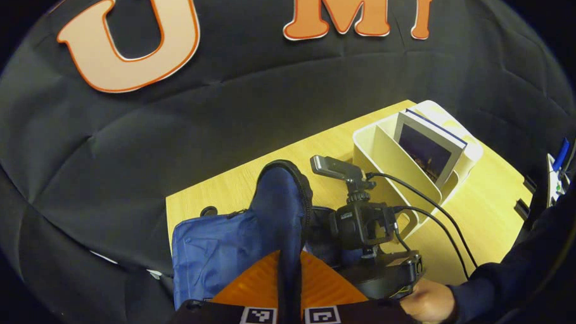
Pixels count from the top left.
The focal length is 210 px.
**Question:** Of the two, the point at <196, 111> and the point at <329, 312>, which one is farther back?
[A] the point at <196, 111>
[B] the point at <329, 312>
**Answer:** A

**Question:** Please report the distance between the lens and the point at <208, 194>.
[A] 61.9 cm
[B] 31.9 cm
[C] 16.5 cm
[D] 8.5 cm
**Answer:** A

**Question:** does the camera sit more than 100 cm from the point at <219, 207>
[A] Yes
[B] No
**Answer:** B

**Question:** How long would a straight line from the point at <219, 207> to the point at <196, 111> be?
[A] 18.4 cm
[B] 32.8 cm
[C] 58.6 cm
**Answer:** B

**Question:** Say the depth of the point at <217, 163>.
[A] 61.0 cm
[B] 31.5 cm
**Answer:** A

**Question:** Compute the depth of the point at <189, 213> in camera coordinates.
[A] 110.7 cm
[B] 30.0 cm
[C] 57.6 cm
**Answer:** C

